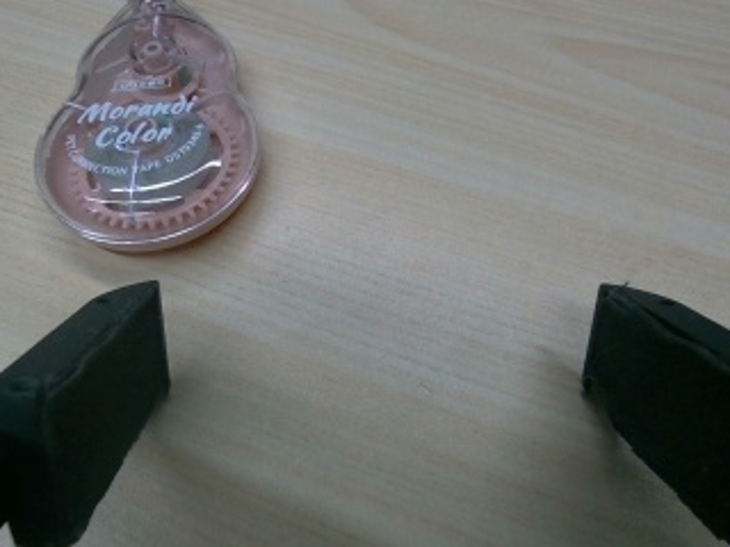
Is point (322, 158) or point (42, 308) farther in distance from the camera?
point (322, 158)

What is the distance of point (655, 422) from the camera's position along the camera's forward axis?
0.246 ft

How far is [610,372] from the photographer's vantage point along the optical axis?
0.275ft

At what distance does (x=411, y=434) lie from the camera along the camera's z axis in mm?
97

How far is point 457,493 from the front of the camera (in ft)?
0.305

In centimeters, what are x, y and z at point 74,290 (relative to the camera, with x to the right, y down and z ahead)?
(-6.5, 0.4, 10.7)

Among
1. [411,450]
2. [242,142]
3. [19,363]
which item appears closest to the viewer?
[19,363]

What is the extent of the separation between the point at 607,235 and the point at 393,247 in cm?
5.2

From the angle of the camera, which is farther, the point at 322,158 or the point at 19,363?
the point at 322,158

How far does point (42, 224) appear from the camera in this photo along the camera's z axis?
0.114 meters

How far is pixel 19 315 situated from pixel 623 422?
12.0 centimetres

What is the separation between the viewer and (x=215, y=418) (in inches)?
3.78

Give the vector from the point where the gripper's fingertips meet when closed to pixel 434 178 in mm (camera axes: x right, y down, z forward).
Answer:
(16, -31, 15)

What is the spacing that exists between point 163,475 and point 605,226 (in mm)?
113

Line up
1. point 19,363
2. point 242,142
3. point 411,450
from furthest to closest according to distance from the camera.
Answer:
point 242,142, point 411,450, point 19,363

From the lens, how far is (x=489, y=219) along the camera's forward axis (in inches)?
4.83

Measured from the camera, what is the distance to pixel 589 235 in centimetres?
12.2

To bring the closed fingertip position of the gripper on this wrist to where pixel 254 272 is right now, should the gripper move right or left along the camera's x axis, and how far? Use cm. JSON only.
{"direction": "left", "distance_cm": 2.7}

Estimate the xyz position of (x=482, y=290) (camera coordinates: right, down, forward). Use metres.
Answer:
(0.026, 0.004, 0.113)

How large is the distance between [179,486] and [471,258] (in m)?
0.078

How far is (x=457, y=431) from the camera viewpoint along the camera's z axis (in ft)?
0.323

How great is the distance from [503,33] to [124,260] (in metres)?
0.131

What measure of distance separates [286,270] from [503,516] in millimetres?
66

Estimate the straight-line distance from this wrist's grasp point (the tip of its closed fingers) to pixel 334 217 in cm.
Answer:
2.3

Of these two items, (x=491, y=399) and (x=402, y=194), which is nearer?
(x=491, y=399)

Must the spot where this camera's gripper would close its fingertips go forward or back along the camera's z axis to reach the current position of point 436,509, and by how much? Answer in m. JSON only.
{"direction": "back", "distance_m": 0.021}

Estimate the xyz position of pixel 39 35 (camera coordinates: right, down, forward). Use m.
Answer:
(-0.101, -0.074, 0.146)
